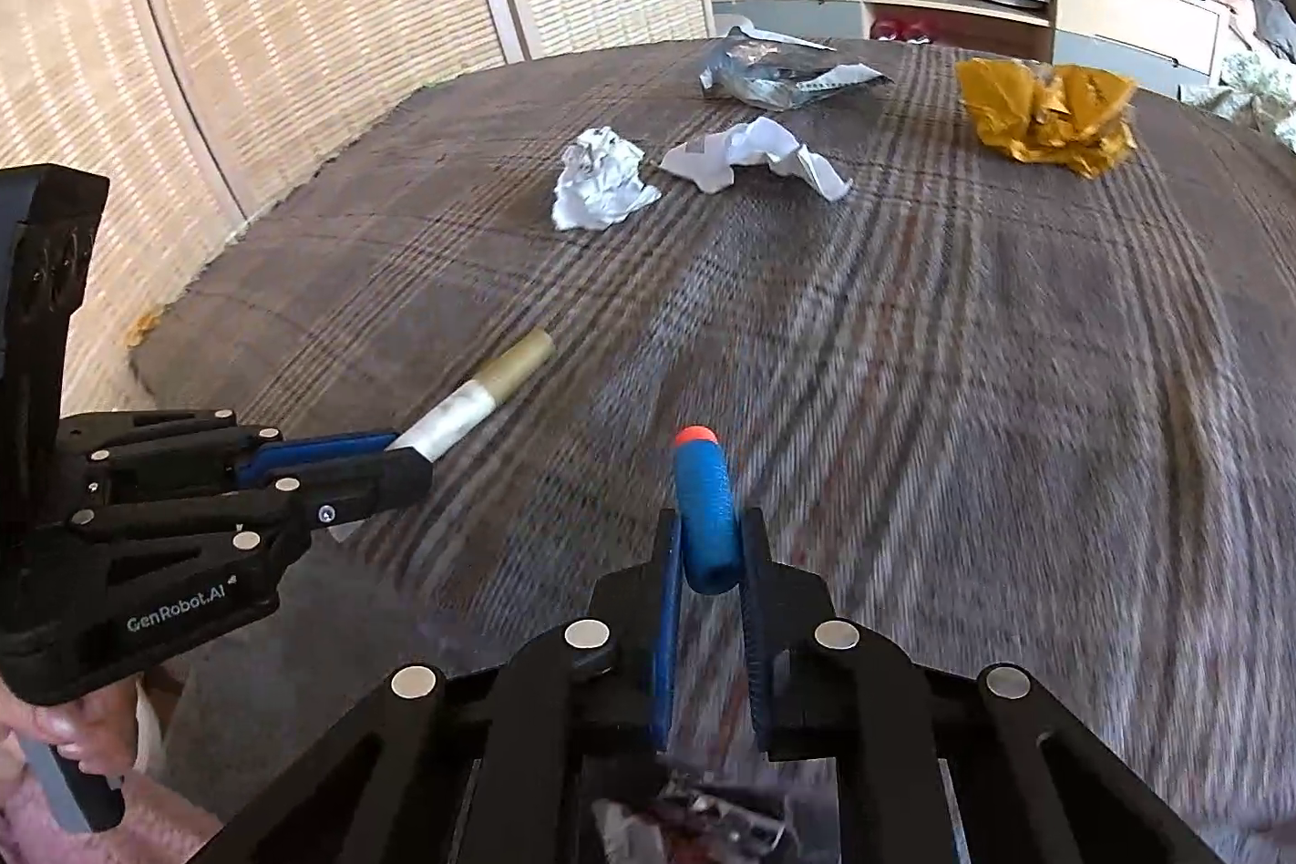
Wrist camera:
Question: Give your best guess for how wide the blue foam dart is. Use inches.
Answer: 0.5 in

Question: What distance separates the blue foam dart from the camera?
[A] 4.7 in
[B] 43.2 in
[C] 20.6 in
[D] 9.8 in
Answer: [A] 4.7 in

